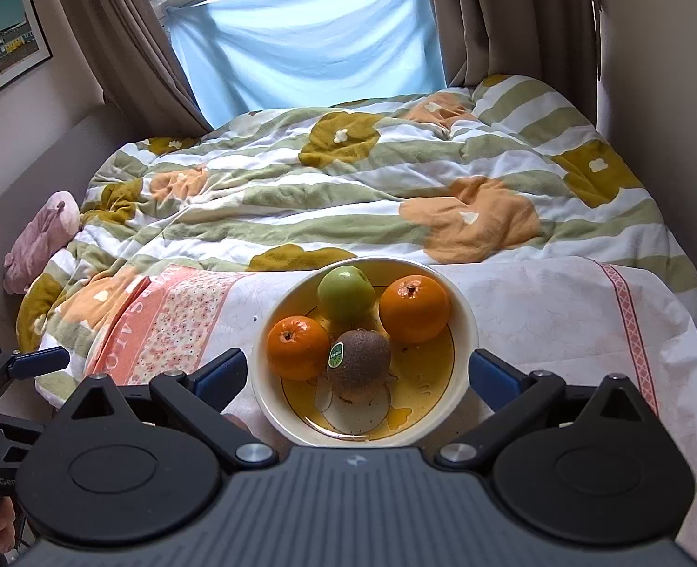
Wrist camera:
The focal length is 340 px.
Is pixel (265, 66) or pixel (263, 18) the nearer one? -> That's pixel (263, 18).
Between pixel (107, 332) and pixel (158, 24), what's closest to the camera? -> That would be pixel (107, 332).
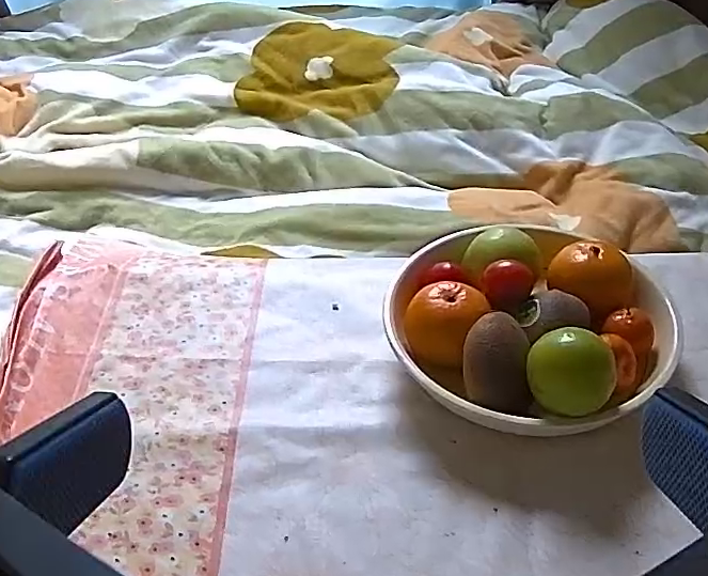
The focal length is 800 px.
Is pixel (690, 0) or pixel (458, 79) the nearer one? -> That's pixel (458, 79).
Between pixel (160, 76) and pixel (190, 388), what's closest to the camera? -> That would be pixel (190, 388).
